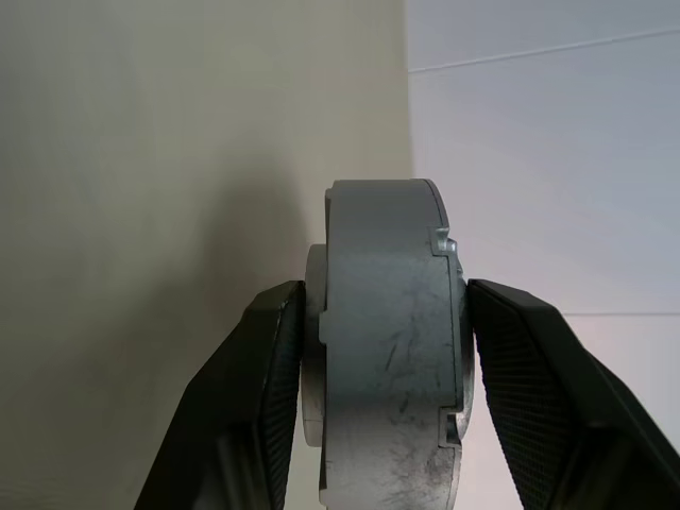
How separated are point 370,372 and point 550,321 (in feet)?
0.112

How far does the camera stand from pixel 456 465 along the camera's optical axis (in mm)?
81

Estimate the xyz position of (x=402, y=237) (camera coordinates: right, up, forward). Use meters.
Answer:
(0.014, 0.004, 0.091)

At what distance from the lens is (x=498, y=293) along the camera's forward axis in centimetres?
8.5

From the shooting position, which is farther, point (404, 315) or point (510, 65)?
point (510, 65)

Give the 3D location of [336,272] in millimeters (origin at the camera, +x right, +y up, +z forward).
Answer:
(-1, -3, 87)

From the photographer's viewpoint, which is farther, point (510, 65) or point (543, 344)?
point (510, 65)

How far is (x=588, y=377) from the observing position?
0.209 ft

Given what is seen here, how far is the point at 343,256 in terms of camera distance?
88 millimetres

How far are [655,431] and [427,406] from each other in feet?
0.116

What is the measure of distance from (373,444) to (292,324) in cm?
2.8

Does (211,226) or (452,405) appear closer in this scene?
(452,405)

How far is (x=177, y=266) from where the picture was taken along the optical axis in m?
0.103

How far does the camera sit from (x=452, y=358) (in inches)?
3.13

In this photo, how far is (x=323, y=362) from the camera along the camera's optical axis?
0.088 m

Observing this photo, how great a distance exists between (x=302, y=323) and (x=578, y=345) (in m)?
0.054

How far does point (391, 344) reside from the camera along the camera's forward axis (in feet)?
0.265

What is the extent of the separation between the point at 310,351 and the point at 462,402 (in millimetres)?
32

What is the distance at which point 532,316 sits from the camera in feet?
0.247

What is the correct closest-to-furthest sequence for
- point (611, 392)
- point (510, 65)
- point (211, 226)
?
point (611, 392) < point (211, 226) < point (510, 65)

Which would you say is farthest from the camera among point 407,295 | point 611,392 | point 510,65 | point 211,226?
point 510,65

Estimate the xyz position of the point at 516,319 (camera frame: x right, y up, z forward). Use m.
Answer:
(0.032, -0.011, 0.075)
